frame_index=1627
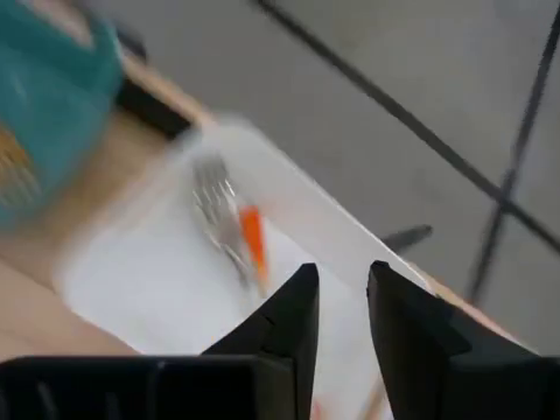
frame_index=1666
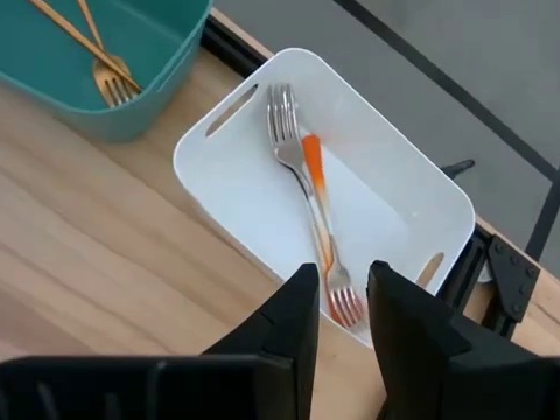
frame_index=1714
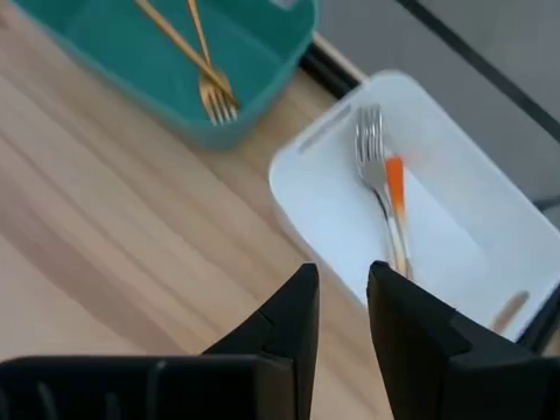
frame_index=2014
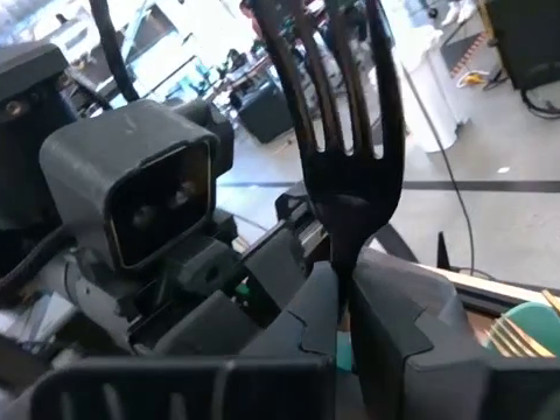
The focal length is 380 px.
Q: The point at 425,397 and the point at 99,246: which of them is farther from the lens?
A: The point at 99,246
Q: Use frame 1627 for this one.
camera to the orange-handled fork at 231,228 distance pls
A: 283 mm
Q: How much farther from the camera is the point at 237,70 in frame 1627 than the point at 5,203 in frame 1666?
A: 1026 mm
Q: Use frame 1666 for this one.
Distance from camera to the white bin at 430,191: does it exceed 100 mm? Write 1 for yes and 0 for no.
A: 1
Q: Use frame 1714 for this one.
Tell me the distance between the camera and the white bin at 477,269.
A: 310 mm
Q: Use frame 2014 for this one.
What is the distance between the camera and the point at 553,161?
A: 1506 mm
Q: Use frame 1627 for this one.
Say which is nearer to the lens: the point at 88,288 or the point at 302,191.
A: The point at 88,288
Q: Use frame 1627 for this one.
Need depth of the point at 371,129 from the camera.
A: 1440 mm
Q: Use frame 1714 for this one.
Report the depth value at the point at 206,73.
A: 334 mm
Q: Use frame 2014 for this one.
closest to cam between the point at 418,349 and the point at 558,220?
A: The point at 418,349
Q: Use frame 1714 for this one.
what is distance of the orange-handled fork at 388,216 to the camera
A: 317 mm
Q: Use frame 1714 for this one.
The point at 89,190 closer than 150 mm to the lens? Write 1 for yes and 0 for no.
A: 0
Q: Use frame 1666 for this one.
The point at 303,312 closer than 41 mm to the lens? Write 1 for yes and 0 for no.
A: 0
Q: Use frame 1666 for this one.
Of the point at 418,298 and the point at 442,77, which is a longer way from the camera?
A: The point at 442,77
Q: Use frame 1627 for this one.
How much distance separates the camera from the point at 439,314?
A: 70 mm
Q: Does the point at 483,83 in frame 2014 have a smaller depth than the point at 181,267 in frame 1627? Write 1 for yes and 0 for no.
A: 0
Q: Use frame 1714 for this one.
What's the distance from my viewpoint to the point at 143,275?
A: 300 mm
